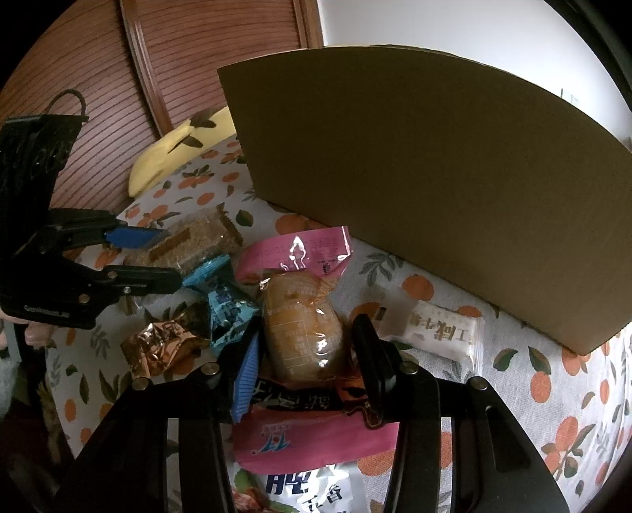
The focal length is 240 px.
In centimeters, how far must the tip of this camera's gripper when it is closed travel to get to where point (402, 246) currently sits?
7.3

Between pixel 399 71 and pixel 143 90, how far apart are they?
2.485 ft

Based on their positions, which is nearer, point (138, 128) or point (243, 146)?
point (243, 146)

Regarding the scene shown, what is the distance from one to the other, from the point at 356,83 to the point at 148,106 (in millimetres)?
736

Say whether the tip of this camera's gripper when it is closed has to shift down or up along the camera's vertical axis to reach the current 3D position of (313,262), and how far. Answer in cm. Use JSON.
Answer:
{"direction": "up", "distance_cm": 3.6}

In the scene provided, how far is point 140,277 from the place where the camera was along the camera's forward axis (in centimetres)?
12.2

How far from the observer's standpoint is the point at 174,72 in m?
0.461

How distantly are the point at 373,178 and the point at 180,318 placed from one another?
0.444 ft

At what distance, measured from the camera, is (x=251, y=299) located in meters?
0.136

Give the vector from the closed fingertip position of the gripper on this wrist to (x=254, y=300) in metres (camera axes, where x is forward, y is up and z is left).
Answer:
(0.007, 0.014, 0.033)

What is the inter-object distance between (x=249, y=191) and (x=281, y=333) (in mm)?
169

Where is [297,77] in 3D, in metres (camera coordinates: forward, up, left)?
(0.094, 0.090, 0.006)

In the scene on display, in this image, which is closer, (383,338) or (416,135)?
(416,135)

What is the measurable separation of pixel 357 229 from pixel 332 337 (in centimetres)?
8.4

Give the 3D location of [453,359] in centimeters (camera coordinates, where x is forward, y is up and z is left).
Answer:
(10.1, -5.0, -7.3)

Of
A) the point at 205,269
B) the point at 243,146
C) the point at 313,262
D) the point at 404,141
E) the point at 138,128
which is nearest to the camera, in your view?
the point at 404,141

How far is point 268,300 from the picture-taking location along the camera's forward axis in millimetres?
106

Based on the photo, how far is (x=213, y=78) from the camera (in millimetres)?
570

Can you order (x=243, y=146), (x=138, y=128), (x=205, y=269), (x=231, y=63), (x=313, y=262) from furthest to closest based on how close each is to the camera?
(x=231, y=63), (x=138, y=128), (x=243, y=146), (x=205, y=269), (x=313, y=262)

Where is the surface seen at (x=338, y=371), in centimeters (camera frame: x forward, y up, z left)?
(9.1, -4.5, -1.2)

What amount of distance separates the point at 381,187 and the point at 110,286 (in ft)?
0.527

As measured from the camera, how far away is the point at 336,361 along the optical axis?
0.303 feet

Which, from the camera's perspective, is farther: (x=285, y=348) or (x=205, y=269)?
(x=205, y=269)

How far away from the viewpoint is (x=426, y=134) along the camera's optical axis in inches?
3.18

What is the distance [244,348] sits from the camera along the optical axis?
87 mm

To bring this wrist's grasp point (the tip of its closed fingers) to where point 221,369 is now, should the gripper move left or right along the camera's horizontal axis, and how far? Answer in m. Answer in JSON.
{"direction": "left", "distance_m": 0.032}

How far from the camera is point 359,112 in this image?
9.2 centimetres
